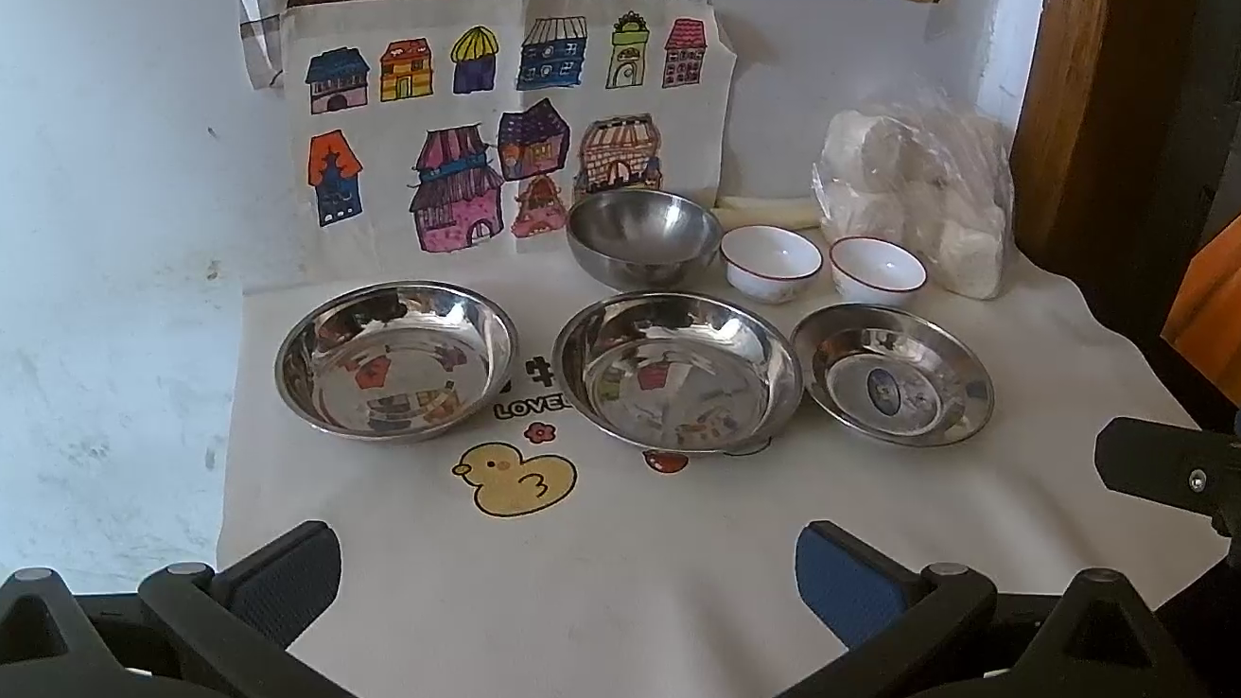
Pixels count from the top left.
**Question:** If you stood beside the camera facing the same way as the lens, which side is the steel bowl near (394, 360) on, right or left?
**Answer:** Left.

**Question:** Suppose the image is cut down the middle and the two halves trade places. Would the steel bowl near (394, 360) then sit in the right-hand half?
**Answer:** Yes.

